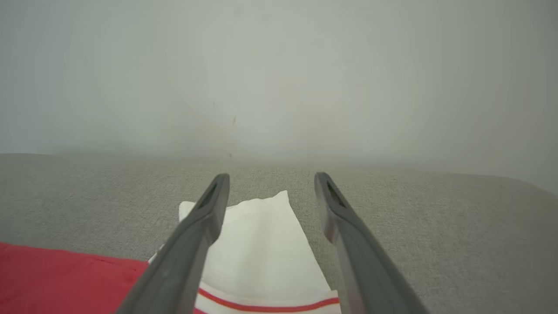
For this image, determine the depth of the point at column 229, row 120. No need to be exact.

16 inches

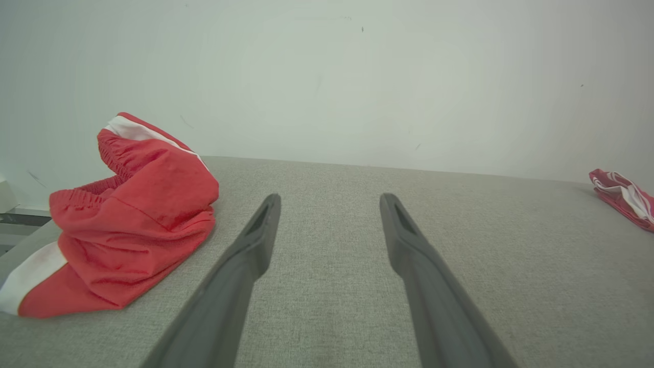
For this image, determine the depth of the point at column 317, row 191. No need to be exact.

14 inches

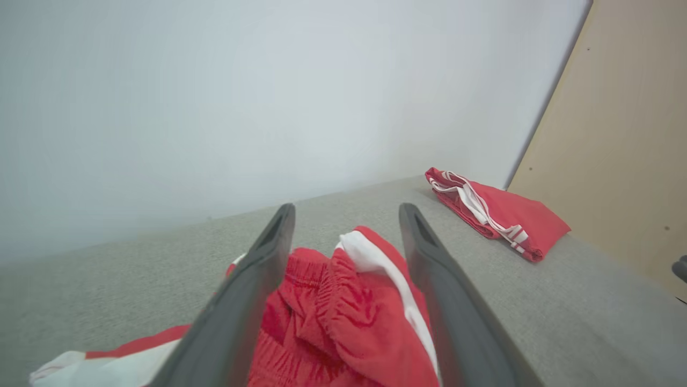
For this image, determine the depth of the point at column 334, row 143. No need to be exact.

22 inches

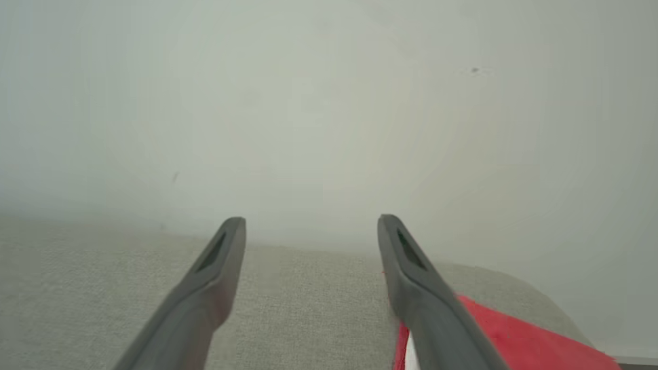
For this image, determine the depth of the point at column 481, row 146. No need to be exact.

18 inches

